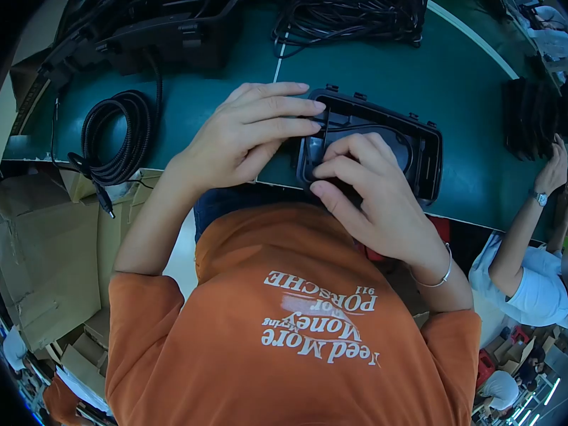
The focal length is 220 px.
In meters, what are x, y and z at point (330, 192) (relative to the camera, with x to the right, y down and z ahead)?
(0.041, -0.018, 0.188)

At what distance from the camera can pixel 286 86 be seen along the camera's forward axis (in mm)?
179

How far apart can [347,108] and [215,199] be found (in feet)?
1.00

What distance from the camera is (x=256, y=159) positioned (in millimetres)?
197

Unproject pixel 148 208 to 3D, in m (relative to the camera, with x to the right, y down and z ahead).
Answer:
(-0.164, -0.006, 0.225)

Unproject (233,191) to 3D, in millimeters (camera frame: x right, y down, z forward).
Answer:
(-97, -42, 411)

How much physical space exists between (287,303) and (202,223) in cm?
31.0

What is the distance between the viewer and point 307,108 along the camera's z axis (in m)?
0.17

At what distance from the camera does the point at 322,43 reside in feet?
0.73

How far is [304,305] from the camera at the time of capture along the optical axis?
0.19m

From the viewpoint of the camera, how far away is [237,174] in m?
0.20

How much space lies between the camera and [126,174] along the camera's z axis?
224 mm

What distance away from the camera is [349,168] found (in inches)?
6.85

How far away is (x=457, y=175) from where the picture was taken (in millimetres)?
276
